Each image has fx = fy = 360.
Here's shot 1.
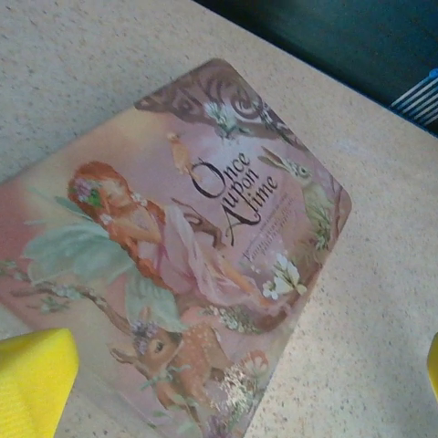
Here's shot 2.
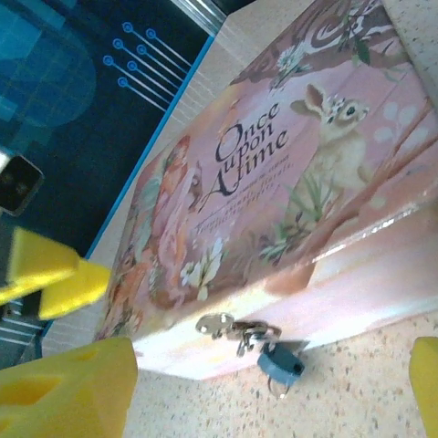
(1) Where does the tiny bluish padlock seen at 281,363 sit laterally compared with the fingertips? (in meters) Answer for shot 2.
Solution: About 0.006 m to the right.
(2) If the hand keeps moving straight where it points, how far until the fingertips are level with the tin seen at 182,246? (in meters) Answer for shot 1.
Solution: 0.113 m more.
